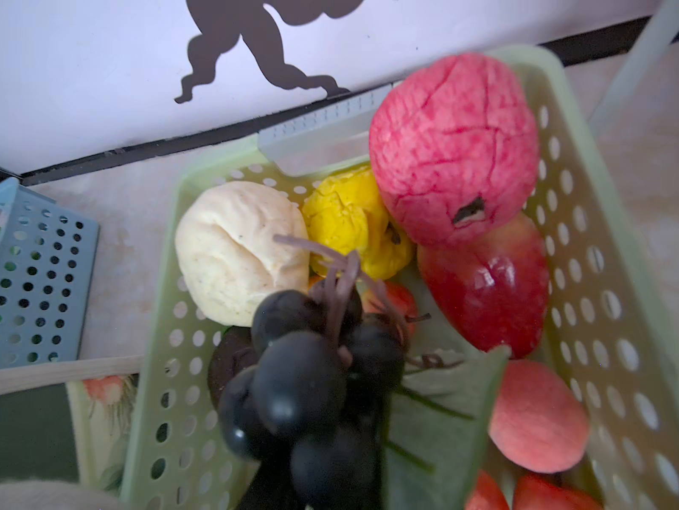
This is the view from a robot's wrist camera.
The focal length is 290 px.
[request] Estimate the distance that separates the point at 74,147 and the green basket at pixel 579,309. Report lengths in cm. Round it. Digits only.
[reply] 60
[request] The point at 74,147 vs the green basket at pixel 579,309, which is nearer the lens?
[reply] green basket at pixel 579,309
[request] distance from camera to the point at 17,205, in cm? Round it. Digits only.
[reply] 27
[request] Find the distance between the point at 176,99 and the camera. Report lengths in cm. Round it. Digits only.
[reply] 31
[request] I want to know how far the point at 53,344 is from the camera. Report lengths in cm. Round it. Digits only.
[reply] 28
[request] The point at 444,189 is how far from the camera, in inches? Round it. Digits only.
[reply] 4
